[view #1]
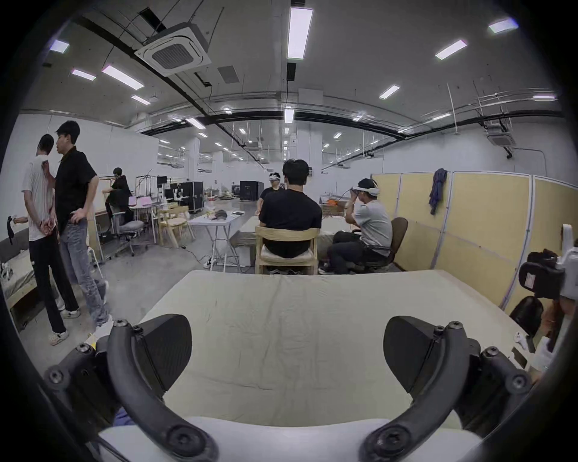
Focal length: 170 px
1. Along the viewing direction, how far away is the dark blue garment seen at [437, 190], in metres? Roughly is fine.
1.4 m
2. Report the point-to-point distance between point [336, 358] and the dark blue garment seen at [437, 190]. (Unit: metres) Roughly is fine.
1.9 m
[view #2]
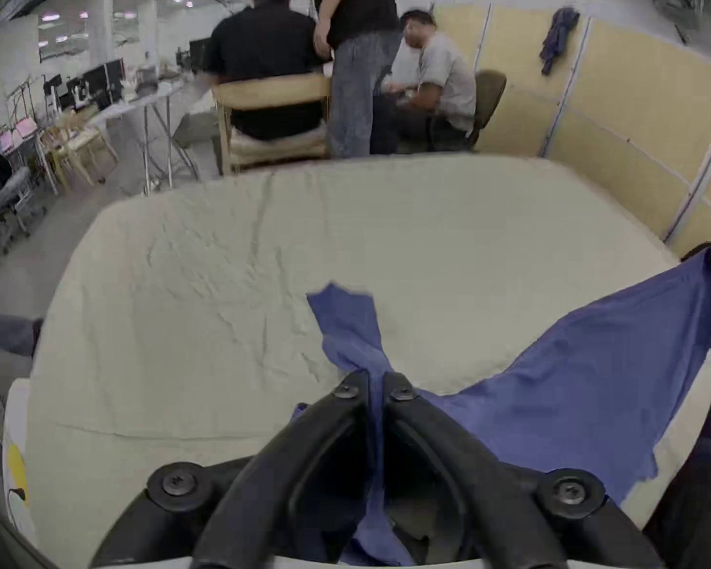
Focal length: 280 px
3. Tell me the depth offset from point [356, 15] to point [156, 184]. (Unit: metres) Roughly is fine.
0.9 m
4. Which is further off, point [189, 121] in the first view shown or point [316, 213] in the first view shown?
point [189, 121] in the first view shown
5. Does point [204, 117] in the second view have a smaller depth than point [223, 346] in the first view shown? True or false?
false
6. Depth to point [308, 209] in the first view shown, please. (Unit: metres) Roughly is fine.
1.3 m
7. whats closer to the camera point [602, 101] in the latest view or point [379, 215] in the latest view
point [379, 215] in the latest view
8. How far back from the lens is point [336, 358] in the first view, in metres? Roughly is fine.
0.5 m
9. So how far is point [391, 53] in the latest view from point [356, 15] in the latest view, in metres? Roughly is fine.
0.2 m
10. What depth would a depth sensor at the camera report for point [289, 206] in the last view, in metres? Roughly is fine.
0.7 m
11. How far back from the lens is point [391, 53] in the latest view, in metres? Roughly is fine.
0.8 m
